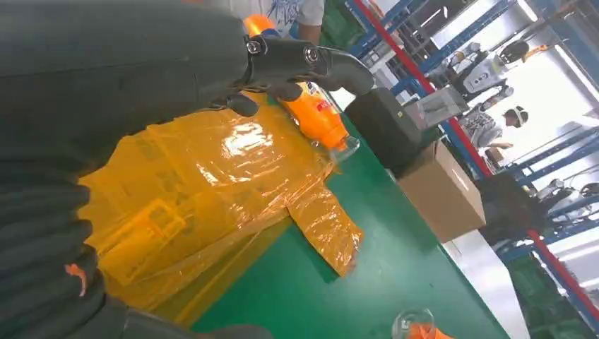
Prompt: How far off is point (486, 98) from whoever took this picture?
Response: 302.4 cm

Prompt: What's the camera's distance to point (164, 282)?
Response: 25.2 cm

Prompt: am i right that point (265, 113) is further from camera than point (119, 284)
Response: yes

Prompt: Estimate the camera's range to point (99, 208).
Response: 24.3 cm

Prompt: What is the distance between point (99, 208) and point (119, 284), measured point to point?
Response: 6.4 cm

